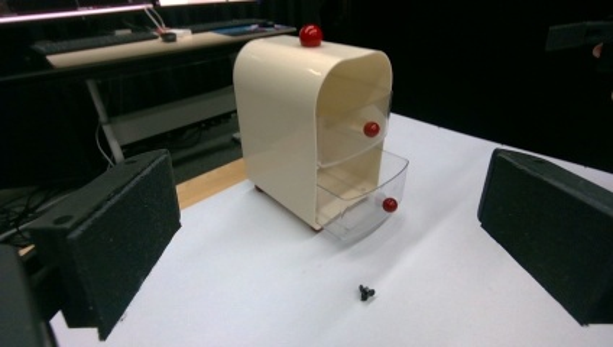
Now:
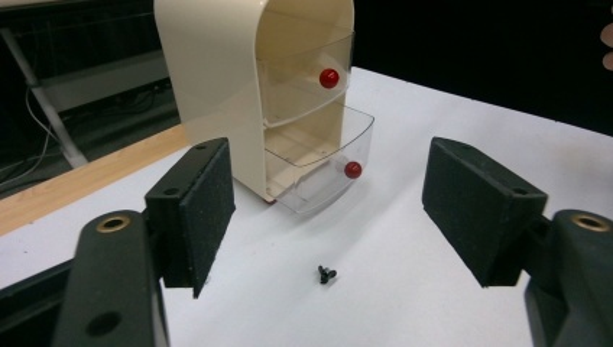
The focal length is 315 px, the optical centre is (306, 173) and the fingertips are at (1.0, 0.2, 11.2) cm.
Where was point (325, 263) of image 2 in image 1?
[365, 283]
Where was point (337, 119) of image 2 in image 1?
[376, 161]
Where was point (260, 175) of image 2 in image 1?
[311, 206]
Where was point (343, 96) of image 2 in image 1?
[382, 142]
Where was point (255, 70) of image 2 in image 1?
[314, 123]
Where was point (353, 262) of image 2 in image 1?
[390, 283]
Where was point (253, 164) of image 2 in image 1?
[306, 197]
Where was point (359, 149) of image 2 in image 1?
[395, 188]
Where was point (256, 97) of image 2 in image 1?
[313, 144]
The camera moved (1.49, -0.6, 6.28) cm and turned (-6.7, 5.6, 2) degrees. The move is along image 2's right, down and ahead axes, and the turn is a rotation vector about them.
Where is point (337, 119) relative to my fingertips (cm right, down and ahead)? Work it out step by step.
In image 1: (376, 161)
Lens distortion: small
Without the rotation = (376, 161) rotated by (6.7, -5.6, -2) degrees = (344, 122)
Parallax in x = 344 - 337 = 7 px, too small to triangulate
Depth ≈ 36.6 cm
Right of the camera = (x - centre x) * depth / focal length = (337 - 306) * 36.6 / 315 = 3.6 cm
Down from the camera = (y - centre y) * depth / focal length = (119 - 173) * 36.6 / 315 = -6.3 cm
From the fingertips = (right, down, depth) - fingertips = (3.6, -6.3, 36.6) - (1.0, 0.2, 11.2) = (2.6, -6.5, 25.4) cm
Between the fingers? no
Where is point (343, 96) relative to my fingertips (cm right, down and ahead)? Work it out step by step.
In image 1: (382, 142)
Lens distortion: small
Without the rotation = (382, 142) rotated by (6.7, -5.6, -2) degrees = (349, 103)
Parallax in y = 103 - 96 = 7 px, too small to triangulate
Depth ≈ 34.8 cm
Right of the camera = (x - centre x) * depth / focal length = (343 - 306) * 34.8 / 315 = 4.1 cm
Down from the camera = (y - centre y) * depth / focal length = (96 - 173) * 34.8 / 315 = -8.5 cm
From the fingertips = (right, down, depth) - fingertips = (4.1, -8.5, 34.8) - (1.0, 0.2, 11.2) = (3.1, -8.7, 23.6) cm
Between the fingers? no
